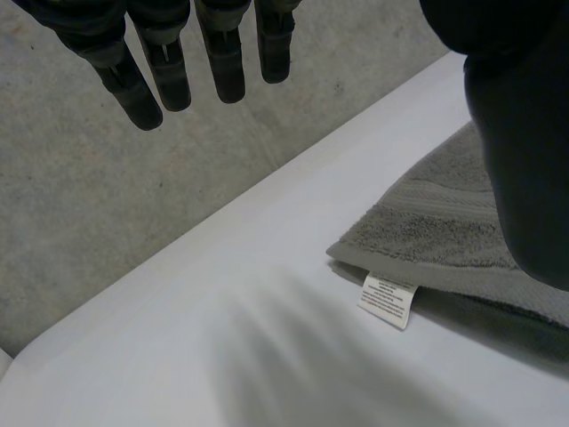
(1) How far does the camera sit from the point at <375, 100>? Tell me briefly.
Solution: Roughly 0.792 m.
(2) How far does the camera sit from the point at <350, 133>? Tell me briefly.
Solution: Roughly 0.665 m.
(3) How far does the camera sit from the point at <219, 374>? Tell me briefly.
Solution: Roughly 0.270 m.
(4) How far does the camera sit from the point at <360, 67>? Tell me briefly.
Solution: Roughly 0.764 m.
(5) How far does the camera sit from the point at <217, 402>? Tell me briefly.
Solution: Roughly 0.246 m.
